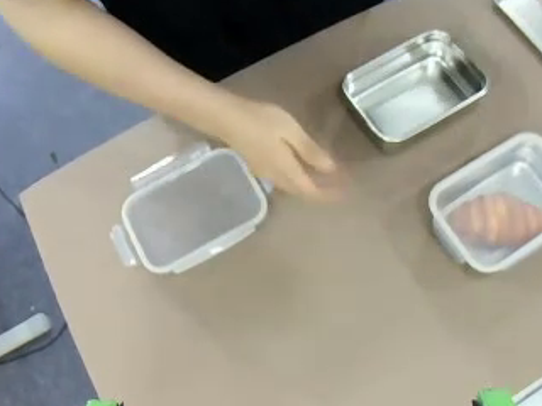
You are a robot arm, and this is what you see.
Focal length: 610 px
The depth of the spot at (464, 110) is 0.847 metres.
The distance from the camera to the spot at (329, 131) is 0.862 metres.
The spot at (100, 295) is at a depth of 0.808 metres.
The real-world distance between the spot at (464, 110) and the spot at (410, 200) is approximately 0.164 metres.
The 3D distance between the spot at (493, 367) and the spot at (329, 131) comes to 0.393 metres.
